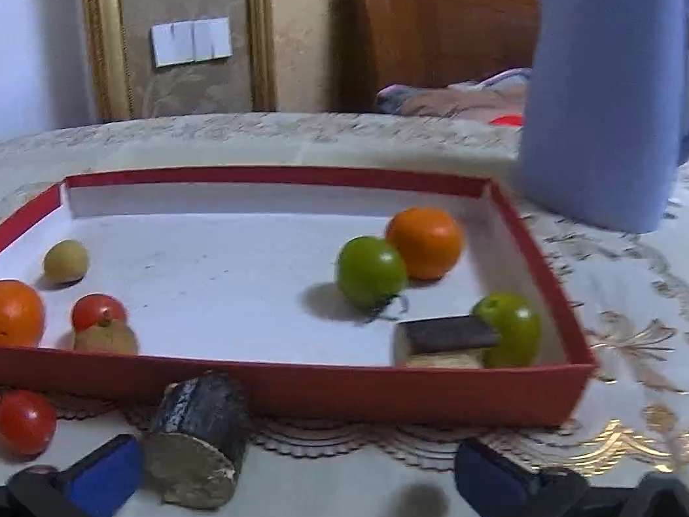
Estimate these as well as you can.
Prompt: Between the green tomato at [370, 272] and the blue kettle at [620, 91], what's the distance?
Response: 26.3 cm

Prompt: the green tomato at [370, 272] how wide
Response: 3.4 cm

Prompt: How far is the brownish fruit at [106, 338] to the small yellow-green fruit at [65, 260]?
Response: 9.9 cm

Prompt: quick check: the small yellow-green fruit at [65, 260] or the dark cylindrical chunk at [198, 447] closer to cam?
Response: the dark cylindrical chunk

